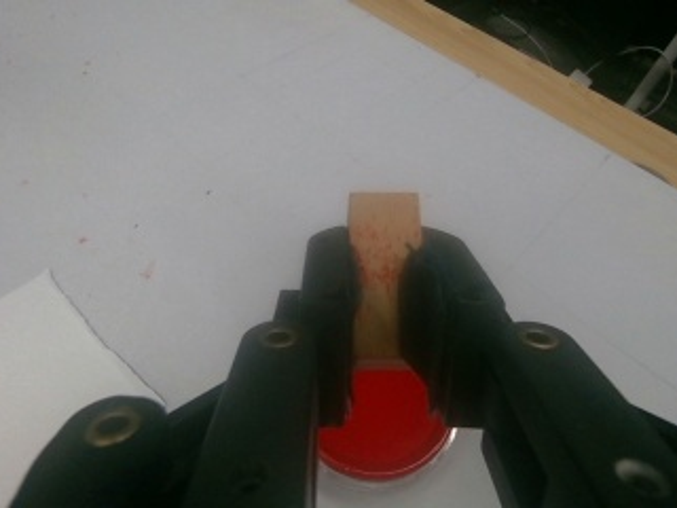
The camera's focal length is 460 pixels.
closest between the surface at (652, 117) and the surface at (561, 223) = The surface at (561, 223)
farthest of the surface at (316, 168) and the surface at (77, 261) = The surface at (316, 168)
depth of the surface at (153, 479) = 5.5 cm
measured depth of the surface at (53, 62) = 33.7 cm
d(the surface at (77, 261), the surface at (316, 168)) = 14.8 cm
